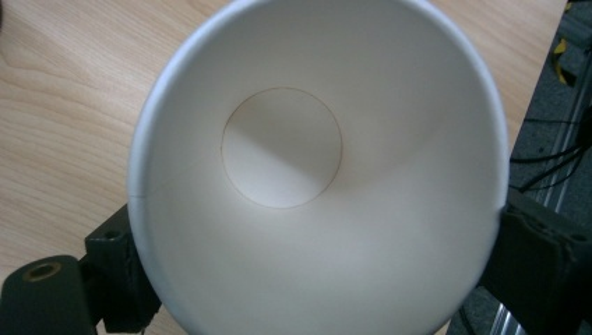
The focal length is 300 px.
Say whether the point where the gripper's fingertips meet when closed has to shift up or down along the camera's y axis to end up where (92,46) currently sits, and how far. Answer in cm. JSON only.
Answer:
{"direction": "up", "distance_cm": 9.0}

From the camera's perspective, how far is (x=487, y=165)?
0.073m

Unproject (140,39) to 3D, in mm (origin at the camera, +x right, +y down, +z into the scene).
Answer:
(-110, -91, 214)

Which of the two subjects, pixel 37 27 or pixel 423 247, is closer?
pixel 423 247

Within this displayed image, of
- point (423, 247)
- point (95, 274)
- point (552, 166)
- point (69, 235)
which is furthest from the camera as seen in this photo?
point (552, 166)

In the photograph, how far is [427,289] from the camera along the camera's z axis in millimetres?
78

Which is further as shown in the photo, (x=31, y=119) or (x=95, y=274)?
(x=31, y=119)

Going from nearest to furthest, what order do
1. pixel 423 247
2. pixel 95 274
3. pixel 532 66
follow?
pixel 95 274 → pixel 423 247 → pixel 532 66

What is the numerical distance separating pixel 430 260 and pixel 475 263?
11mm

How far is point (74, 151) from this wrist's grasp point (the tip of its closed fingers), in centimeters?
17.6

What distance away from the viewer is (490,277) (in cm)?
7.6

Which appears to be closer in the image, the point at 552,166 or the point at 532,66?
the point at 532,66

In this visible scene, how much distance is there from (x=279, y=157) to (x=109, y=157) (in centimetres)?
13.5

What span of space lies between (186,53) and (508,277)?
0.086 meters

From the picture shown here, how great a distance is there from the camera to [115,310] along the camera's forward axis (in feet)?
0.204

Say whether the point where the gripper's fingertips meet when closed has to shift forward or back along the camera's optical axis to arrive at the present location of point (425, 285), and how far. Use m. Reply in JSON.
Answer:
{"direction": "back", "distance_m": 0.034}

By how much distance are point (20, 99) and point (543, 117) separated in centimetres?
123.1

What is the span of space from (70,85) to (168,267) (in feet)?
0.665

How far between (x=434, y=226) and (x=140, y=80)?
0.207 metres

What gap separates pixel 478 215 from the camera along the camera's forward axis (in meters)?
0.075

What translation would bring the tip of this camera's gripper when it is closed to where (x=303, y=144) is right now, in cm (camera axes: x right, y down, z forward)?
(-0.5, -1.6, 1.9)

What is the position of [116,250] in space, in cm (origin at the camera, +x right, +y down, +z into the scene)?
(-3.6, 1.7, 6.0)

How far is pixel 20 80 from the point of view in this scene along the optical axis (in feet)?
0.656

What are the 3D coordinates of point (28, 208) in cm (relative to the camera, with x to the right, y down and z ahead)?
(-16.7, 2.6, 18.9)

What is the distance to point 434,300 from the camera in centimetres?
7.5

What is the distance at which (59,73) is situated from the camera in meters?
0.203

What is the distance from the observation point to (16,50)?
0.203 metres
